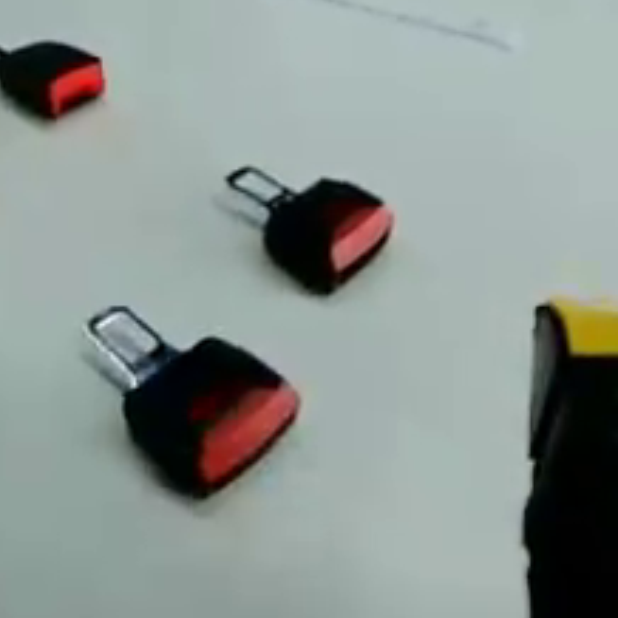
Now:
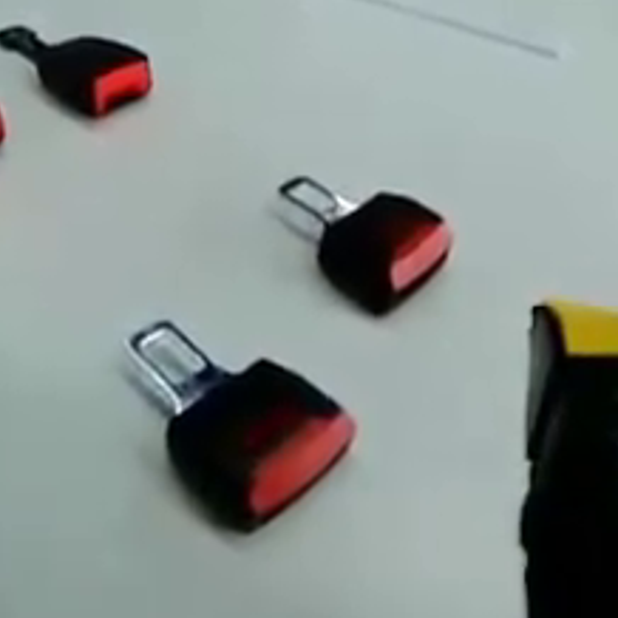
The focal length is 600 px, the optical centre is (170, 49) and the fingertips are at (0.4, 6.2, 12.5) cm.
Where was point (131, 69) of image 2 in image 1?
[85, 71]
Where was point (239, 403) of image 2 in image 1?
[189, 378]
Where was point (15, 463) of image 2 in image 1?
out of view
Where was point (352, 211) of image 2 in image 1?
[296, 197]
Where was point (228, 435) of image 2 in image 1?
[179, 408]
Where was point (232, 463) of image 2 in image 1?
[184, 434]
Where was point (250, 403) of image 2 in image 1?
[199, 378]
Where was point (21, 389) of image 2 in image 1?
out of view
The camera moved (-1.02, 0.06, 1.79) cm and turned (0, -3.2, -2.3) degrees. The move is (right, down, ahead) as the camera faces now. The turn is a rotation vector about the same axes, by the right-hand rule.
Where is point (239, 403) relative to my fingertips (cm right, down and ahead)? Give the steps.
In image 1: (189, 378)
Lens distortion: too large to triangulate
Estimated depth: about 16.6 cm
Right of the camera: about 2.2 cm
Down from the camera: about 11.3 cm
Offset = (right, down, depth) - fingertips = (2.2, 11.3, 16.6) - (0.4, 6.2, 12.5) = (1.8, 5.1, 4.1) cm
Is that point where the fingertips would close? no
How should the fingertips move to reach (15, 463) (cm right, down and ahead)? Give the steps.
In image 1: out of view, so can't triangulate
Estimated depth: about 16.7 cm
Right of the camera: about -5.4 cm
Down from the camera: about 14.4 cm
Offset = (right, down, depth) - fingertips = (-5.4, 14.4, 16.7) - (0.4, 6.2, 12.5) = (-5.8, 8.2, 4.2) cm
Is that point where the fingertips would close? no
